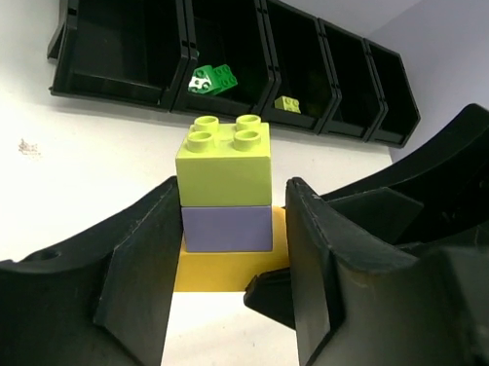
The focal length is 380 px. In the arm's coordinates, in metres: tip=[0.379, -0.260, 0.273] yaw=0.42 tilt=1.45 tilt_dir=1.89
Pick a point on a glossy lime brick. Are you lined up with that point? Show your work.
Glossy lime brick: at (224, 159)
Going straight down, the gripper lands at: (55, 276)
Gap right in the image ≈ -0.019 m (as if seen from straight overhead; perspective puts the point's pixel right of the landing spot)
Gap up in the image ≈ -0.003 m
Image right, in the arm's axes = (cos(yaw), sin(yaw)) = (cos(0.42), sin(0.42)) = (0.913, 0.408)
Image up, in the arm's axes = (-sin(yaw), cos(yaw)) = (-0.408, 0.913)
Move = gap right * image right + gap up * image up = -0.019 * (0.913, 0.408) + (-0.003) * (-0.408, 0.913) = (-0.016, -0.010) m
Goal = tip + move = (0.379, -0.260) + (-0.016, -0.010) = (0.363, -0.270) m
Length of the move = sqrt((-0.016)^2 + (-0.010)^2) = 0.019 m
Lined up (within 0.02 m)? 0.019 < 0.02, so yes
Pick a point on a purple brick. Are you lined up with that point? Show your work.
Purple brick: at (213, 228)
Going straight down, the gripper lands at: (55, 276)
Gap right in the image ≈ -0.009 m (as if seen from straight overhead; perspective puts the point's pixel right of the landing spot)
Gap up in the image ≈ -0.020 m (as if seen from straight overhead; perspective puts the point's pixel above the landing spot)
Image right, in the arm's axes = (cos(yaw), sin(yaw)) = (cos(0.42), sin(0.42)) = (0.913, 0.408)
Image up, in the arm's axes = (-sin(yaw), cos(yaw)) = (-0.408, 0.913)
Move = gap right * image right + gap up * image up = -0.009 * (0.913, 0.408) + (-0.020) * (-0.408, 0.913) = (0.000, -0.022) m
Goal = tip + move = (0.379, -0.260) + (0.000, -0.022) = (0.379, -0.282) m
Length of the move = sqrt(0.000^2 + (-0.022)^2) = 0.022 m
Lined up (within 0.02 m)? 0.022 >= 0.02, so no
